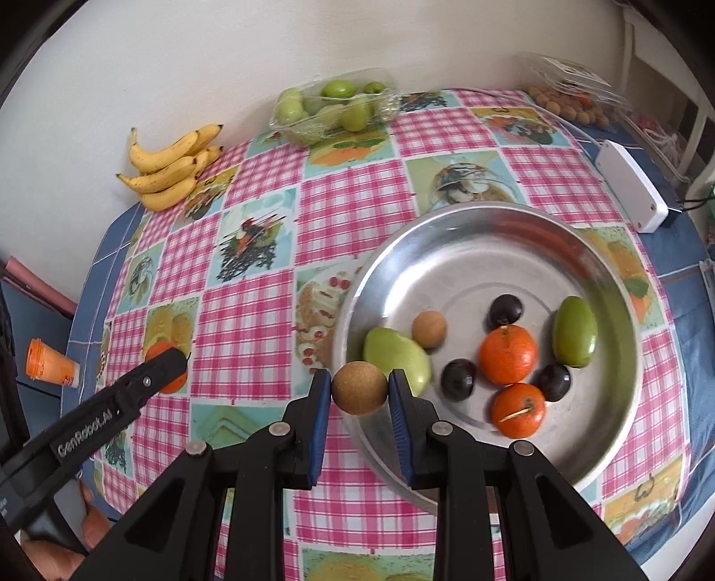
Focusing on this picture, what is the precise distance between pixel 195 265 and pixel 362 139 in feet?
0.917

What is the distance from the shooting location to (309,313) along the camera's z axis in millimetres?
239

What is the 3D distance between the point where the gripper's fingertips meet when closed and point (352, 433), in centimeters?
5.2

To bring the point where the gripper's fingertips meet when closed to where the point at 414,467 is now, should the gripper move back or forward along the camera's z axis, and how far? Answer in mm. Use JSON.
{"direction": "back", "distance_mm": 61}

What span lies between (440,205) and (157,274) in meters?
0.405

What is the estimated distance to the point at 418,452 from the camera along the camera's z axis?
0.241 feet

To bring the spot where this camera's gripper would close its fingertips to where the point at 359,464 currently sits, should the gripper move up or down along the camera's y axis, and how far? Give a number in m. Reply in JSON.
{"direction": "down", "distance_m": 0.079}

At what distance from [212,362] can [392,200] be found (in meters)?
0.246

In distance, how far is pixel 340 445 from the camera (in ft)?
0.614

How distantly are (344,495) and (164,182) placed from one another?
53.4 cm

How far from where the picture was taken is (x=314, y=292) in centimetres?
24.5

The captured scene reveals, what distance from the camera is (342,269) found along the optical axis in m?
0.246

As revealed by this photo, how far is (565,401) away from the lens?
0.152 metres

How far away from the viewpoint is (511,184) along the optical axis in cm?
23.5

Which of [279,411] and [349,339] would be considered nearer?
[349,339]

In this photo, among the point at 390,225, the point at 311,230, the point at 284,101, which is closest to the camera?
the point at 390,225

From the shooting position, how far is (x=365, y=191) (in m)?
0.278

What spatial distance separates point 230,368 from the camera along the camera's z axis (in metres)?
0.239

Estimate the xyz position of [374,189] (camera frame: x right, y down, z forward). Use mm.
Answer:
(20, -127, 277)

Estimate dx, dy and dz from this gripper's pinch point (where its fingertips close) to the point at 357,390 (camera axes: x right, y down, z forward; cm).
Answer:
(-0.1, 0.0, -1.1)

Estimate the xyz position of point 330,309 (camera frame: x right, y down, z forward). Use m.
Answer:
(-0.022, 0.002, 0.235)

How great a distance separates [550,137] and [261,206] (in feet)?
1.308

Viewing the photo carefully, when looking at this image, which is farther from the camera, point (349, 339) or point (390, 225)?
point (390, 225)

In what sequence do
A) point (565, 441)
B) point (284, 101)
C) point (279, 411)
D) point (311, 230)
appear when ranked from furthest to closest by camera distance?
point (284, 101)
point (311, 230)
point (279, 411)
point (565, 441)

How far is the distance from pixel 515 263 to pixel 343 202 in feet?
0.601

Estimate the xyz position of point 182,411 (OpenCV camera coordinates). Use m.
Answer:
(-0.184, 0.111, 0.234)

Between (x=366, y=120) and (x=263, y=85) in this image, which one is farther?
(x=263, y=85)
